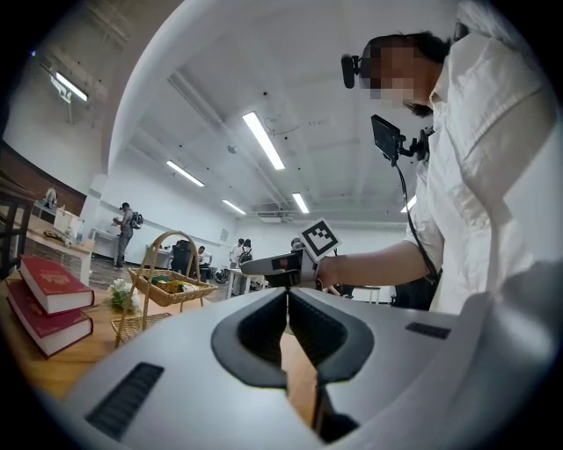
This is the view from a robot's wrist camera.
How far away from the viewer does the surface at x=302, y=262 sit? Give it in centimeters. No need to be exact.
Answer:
23 centimeters
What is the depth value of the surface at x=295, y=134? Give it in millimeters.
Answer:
2625 millimeters
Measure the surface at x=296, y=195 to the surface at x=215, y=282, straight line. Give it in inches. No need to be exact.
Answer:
160 inches
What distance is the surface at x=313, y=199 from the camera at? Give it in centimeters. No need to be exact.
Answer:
529 centimeters
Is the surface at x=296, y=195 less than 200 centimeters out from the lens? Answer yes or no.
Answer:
No
